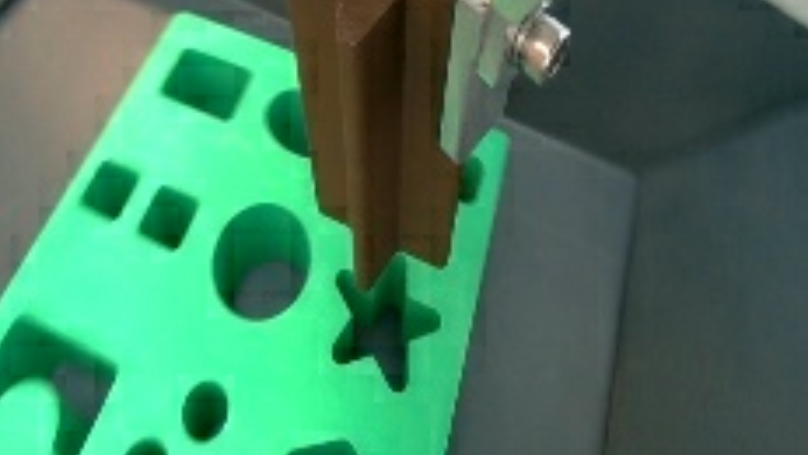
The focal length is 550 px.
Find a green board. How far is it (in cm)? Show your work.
Position in the image: (127, 393)
Edge pixels: (33, 249), (450, 412)
Size in pixels = √((450 − 33)² + (412 − 249)²) = 448 px
Actual size ≈ 22.7 cm
Distance from the camera = focal length × actual size ÷ size in pixels = 550 × 22.7 ÷ 448 = 27.9 cm
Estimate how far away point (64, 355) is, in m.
0.298
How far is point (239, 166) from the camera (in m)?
0.318
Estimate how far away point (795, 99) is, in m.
0.309
